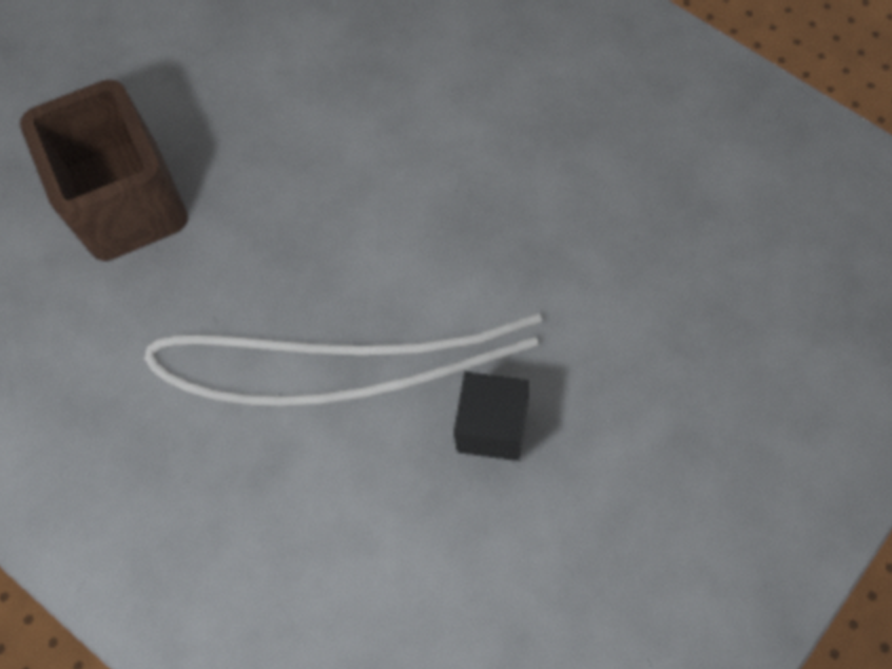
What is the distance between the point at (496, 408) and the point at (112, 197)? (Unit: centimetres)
26.1 centimetres
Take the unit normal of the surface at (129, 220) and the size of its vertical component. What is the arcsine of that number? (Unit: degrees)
0°
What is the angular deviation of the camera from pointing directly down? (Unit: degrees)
24°
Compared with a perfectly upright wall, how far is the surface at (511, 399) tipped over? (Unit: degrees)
90°
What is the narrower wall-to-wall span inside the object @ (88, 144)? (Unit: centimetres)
5.0 centimetres
